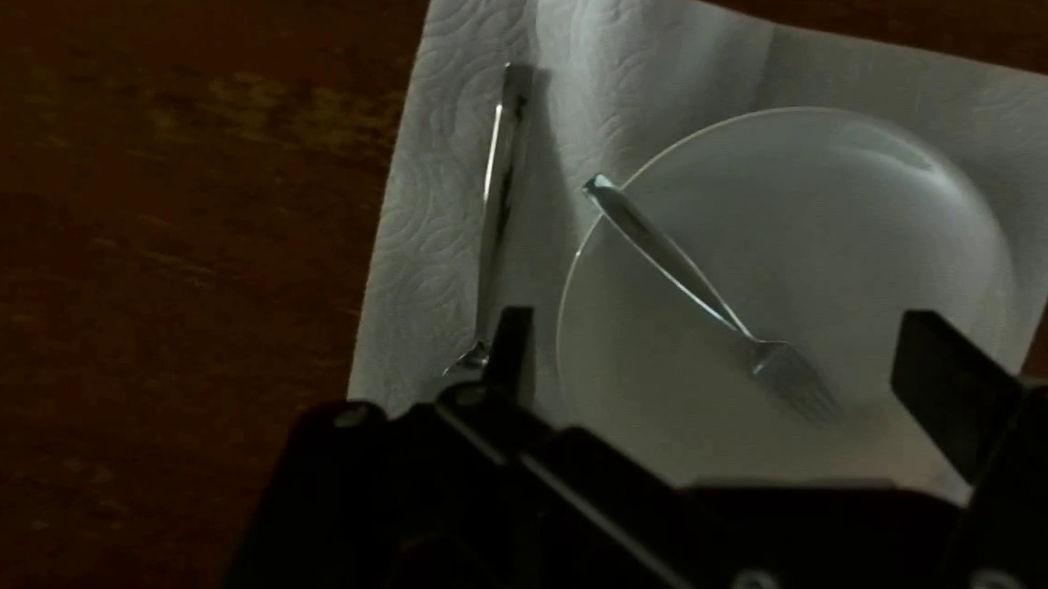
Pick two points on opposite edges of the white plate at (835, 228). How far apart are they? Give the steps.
True size ≈ 21.3 cm
Edges: (566, 285), (1011, 310)
Apparent size = √((1011 - 566)² + (310 - 285)²) = 446 px
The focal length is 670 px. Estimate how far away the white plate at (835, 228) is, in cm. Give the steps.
Distance from the camera = focal length × true size / apparent size = 670 × 21.3 / 446 = 32.0 cm
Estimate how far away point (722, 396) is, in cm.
34.5
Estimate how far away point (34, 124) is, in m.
0.321
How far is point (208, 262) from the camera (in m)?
0.338
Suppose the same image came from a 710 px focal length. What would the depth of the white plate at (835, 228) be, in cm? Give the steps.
Distance from the camera = focal length × true size / apparent size = 710 × 21.3 / 446 = 33.9 cm
